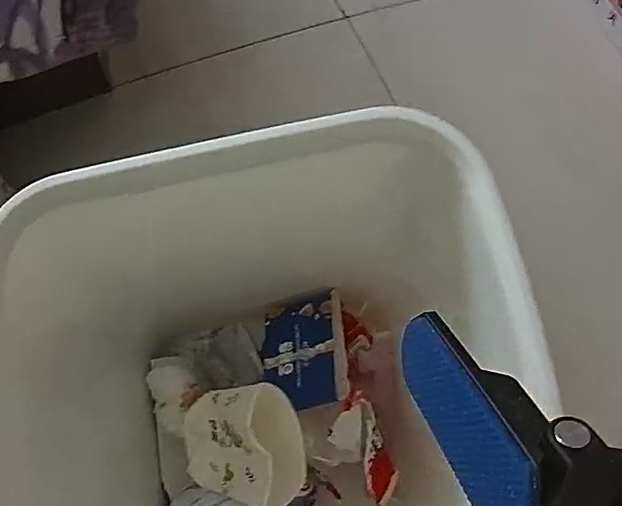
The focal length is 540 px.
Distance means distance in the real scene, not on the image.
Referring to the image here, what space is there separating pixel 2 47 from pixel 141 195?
0.198 m

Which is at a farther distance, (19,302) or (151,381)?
(151,381)

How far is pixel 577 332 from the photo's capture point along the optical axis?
0.464m

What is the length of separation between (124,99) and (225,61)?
0.385 feet

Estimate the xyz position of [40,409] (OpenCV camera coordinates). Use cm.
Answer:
(-12.2, 7.8, 22.6)

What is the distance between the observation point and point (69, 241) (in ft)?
0.758

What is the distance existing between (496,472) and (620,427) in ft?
1.525

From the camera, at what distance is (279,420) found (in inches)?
13.21

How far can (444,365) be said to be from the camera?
0.099 m

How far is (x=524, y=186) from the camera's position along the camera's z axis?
1.674 ft

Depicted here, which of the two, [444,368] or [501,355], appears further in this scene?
[501,355]

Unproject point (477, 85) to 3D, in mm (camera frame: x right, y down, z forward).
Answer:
(186, -170, 548)

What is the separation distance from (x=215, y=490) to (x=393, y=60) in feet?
1.479

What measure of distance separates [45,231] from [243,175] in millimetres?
92

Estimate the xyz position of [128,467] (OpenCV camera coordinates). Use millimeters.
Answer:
(-118, 154, 344)

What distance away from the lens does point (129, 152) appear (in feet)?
1.697

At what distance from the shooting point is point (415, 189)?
0.253m

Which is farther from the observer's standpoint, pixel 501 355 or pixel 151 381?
pixel 151 381

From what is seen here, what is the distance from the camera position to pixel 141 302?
0.319m

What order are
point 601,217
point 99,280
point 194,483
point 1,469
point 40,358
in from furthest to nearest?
point 601,217 → point 194,483 → point 99,280 → point 40,358 → point 1,469

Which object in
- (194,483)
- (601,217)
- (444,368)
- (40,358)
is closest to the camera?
(444,368)

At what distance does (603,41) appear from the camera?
22.46 inches

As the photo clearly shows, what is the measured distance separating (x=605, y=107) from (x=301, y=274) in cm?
43.5
